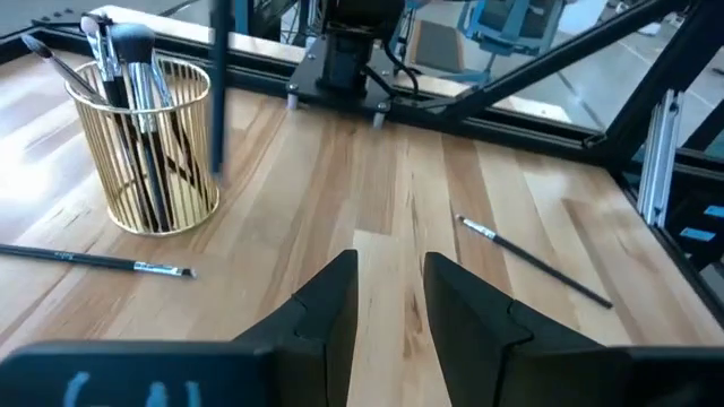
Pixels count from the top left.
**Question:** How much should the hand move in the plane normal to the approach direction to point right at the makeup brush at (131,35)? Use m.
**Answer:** Go 0.157 meters left and 0.079 meters up.

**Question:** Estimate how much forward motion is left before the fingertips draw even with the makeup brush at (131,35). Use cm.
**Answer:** 15.3 centimeters in the pointing direction.

